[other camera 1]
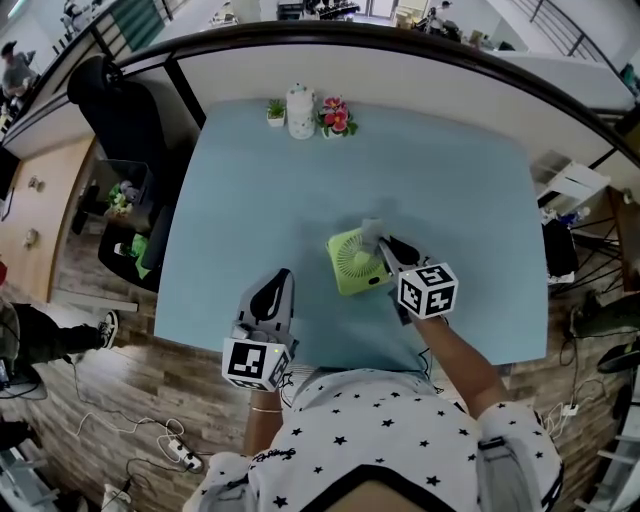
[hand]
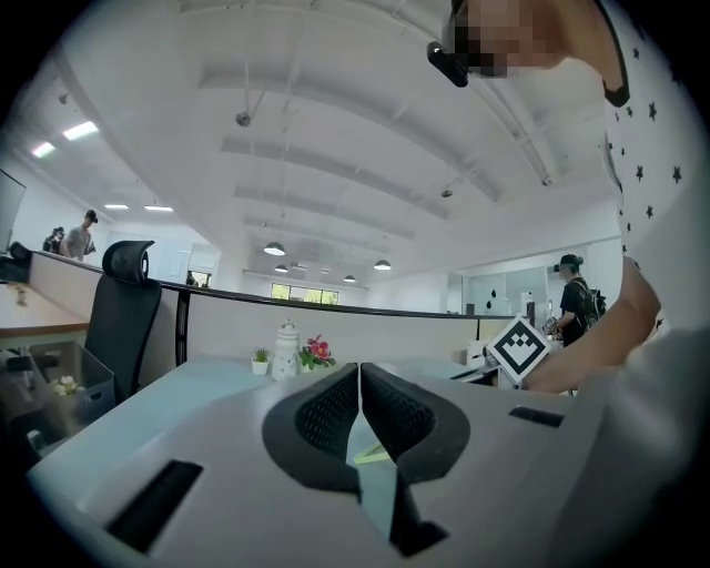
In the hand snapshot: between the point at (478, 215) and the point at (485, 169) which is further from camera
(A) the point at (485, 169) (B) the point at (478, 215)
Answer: B
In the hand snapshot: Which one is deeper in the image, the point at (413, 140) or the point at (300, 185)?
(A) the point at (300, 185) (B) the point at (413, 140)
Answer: A
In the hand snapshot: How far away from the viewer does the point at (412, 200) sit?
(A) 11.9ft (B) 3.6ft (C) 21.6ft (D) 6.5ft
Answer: A
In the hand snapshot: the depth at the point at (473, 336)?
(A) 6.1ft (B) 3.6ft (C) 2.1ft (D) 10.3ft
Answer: B
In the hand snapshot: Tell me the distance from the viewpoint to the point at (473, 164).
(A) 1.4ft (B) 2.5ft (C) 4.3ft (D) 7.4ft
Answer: D
